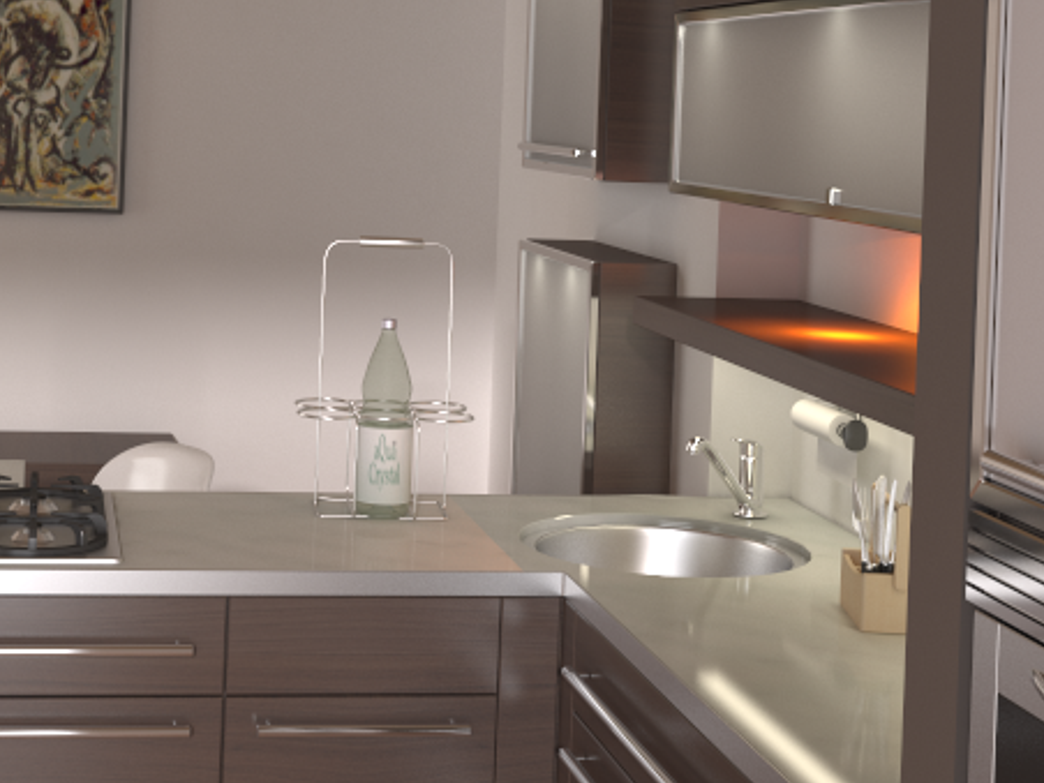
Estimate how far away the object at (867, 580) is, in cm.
278.1
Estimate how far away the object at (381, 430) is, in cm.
334.5
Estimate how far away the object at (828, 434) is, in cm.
330.8
